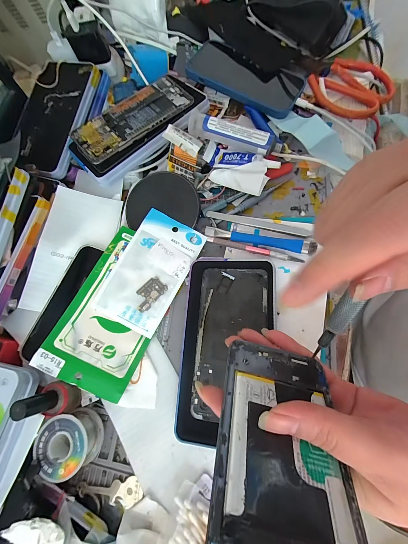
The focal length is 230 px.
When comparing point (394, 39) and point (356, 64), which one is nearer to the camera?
point (356, 64)

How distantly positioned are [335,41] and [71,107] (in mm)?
413

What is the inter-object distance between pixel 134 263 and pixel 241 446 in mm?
211

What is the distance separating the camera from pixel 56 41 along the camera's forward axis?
0.368 meters

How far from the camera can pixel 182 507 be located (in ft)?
0.696

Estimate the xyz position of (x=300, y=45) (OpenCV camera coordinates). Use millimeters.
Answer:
(147, -346, 359)

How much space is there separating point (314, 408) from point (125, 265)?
0.229 m

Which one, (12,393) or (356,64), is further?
(356,64)

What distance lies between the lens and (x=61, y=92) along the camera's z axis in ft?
1.191

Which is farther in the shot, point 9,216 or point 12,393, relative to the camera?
point 9,216

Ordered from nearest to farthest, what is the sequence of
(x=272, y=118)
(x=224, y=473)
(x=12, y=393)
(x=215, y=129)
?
(x=224, y=473)
(x=12, y=393)
(x=215, y=129)
(x=272, y=118)

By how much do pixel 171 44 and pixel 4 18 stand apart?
29.0 centimetres

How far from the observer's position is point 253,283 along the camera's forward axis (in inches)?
10.39

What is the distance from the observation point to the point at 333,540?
0.353ft

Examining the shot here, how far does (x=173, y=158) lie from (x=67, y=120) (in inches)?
7.47

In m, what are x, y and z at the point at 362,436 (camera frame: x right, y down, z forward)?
(0.083, 0.086, 0.123)

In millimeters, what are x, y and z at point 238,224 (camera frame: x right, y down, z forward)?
(44, -60, 296)

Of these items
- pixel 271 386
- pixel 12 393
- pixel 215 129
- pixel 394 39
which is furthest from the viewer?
pixel 394 39

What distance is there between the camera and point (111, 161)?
303 mm

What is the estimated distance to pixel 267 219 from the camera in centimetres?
29.4

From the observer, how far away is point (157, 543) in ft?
0.692

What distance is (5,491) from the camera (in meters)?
0.221

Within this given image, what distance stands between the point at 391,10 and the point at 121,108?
765 mm
